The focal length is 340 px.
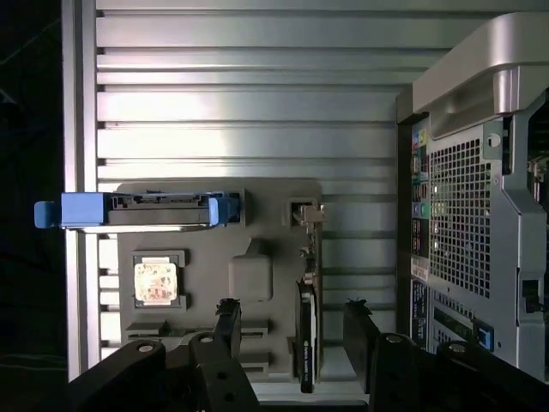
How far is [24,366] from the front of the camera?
1215 millimetres

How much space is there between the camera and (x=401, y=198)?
0.350 m

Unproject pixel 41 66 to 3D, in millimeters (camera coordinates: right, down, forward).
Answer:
(-818, -506, 1176)

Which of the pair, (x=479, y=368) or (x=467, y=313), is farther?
(x=467, y=313)

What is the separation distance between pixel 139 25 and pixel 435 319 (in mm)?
440

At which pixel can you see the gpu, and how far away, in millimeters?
(306, 330), 286 millimeters

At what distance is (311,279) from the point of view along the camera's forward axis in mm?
293

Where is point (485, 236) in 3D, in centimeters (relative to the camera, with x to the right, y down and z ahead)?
(14.5, 1.8, 23.0)

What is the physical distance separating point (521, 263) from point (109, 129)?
15.23 inches

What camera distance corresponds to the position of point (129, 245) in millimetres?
360

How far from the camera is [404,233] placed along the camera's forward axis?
1.150 ft

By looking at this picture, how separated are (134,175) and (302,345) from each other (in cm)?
24.7

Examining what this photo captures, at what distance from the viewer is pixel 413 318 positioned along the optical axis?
0.353 meters

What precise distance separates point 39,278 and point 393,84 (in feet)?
4.401

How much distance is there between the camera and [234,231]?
360 mm

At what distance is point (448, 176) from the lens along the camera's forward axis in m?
0.278

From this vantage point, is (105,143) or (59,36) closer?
(105,143)
